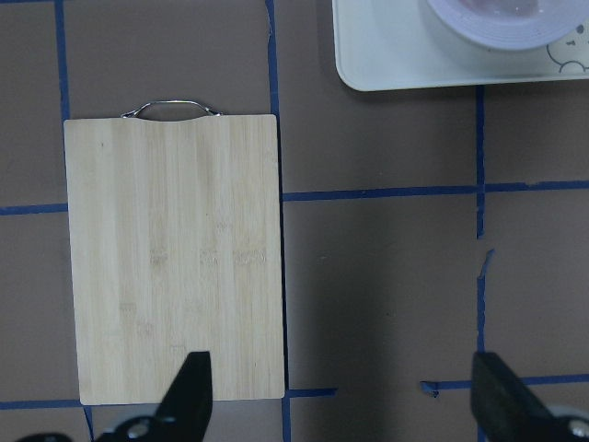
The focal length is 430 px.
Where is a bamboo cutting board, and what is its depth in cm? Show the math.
Location: (175, 212)
Opposite edges: (170, 123), (179, 365)
Span in pixels = √((179 − 170)² + (365 − 123)²) = 242 px
Actual span ≈ 28.1 cm
Distance from the camera = focal length × actual span / span in pixels = 430 × 28.1 / 242 = 49.9 cm
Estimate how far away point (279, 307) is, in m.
0.498
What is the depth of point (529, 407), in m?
0.112
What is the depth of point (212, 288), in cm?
49.5
